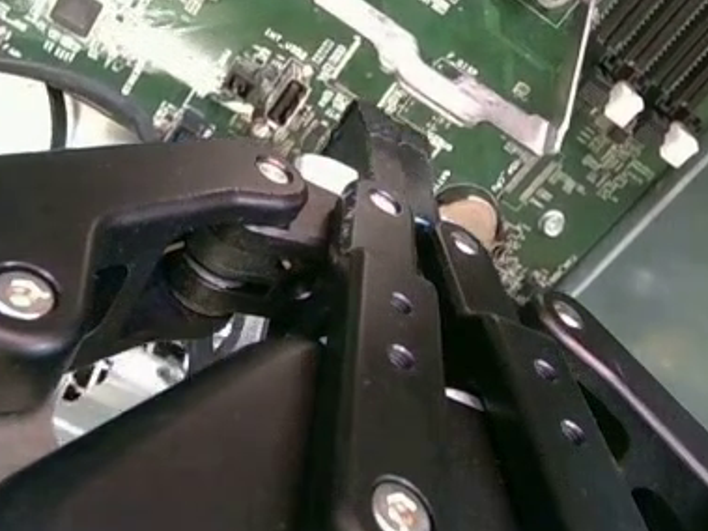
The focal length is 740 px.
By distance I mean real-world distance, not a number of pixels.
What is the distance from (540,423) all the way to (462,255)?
0.146ft

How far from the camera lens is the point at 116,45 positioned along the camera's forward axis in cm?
19.3

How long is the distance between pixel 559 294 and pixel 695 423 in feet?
0.098

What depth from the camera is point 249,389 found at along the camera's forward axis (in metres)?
0.077

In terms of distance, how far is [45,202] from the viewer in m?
0.081

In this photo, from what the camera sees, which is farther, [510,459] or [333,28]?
[333,28]

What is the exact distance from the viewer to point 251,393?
0.252ft

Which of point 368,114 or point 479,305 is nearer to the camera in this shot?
point 479,305

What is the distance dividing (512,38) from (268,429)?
6.04 inches

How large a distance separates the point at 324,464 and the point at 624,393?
0.190ft

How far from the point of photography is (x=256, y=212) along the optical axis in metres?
0.107

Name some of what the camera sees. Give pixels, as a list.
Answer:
- silvery metal strip [436, 83]

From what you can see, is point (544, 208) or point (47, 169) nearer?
point (47, 169)

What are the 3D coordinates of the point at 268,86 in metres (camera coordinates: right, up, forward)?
(-0.023, 0.048, 0.195)

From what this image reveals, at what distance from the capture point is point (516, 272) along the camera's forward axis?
236 millimetres

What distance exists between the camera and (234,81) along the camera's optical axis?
0.196m

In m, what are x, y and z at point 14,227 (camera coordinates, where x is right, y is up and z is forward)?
(-0.035, 0.004, 0.075)

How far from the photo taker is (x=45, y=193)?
8.2cm
